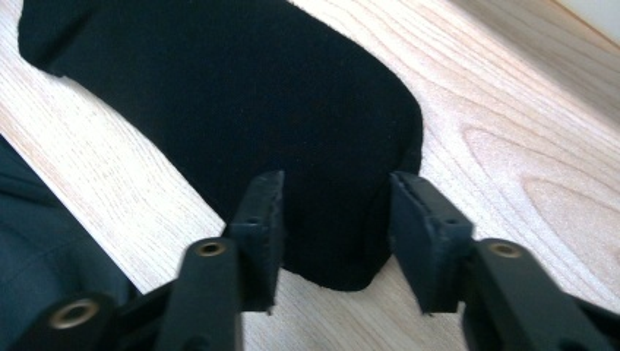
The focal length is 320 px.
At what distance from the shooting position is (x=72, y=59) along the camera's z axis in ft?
0.435

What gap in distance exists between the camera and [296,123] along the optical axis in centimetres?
10.9

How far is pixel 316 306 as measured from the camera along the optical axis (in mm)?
120

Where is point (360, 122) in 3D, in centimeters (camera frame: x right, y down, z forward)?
(1.7, -1.7, 10.4)

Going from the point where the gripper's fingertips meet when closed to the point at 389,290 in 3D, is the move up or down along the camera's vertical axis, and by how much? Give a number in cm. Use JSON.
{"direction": "down", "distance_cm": 3.6}

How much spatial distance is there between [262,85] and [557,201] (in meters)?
0.116

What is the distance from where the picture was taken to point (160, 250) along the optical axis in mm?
130

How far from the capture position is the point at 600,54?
119 millimetres

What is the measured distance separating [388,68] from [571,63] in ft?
0.224

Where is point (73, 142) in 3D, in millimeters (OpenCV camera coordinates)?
(-105, -14, 140)

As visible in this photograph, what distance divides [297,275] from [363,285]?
25mm

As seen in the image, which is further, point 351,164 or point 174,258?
point 174,258

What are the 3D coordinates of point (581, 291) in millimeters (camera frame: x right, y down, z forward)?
(96, 41, 111)

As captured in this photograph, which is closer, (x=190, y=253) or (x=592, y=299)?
(x=190, y=253)

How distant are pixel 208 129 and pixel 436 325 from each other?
111 millimetres

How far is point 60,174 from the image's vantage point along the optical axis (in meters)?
0.139

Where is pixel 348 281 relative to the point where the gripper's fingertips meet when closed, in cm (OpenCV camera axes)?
(0.6, 3.3, 0.6)

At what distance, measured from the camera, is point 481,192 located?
118mm

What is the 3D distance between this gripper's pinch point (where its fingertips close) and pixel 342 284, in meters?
0.035

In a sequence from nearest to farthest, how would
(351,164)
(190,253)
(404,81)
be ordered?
(190,253) → (351,164) → (404,81)

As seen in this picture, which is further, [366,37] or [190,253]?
[366,37]

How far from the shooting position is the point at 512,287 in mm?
56

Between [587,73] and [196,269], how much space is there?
0.150 metres

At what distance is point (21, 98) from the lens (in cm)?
14.6

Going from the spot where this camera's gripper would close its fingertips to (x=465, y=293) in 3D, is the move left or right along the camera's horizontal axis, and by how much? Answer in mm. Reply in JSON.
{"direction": "right", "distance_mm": 26}

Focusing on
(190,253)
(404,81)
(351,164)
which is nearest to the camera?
(190,253)

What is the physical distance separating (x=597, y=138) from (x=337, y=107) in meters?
0.097
